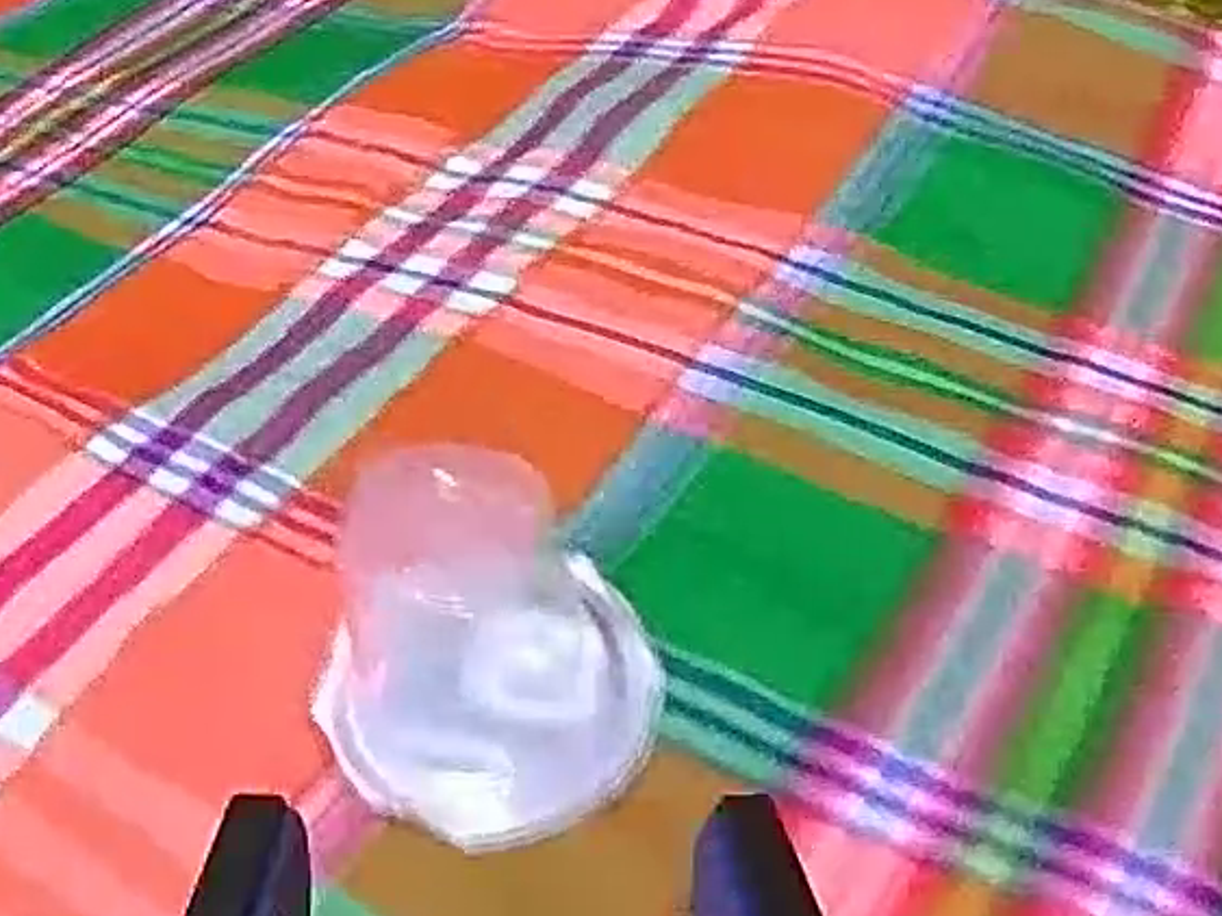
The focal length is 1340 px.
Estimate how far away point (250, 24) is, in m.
0.37
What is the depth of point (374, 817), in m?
0.18
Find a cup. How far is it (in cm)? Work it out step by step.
Pixel: (478, 654)
Endpoints: (331, 748), (591, 563)
Size in pixels = √((591 - 331)² + (748 - 563)²) = 319 px
Physical size ≈ 4.7 cm
Depth = focal length × physical size / size in pixels = 1340 × 4.7 / 319 = 19.7 cm
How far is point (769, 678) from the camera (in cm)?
19.0
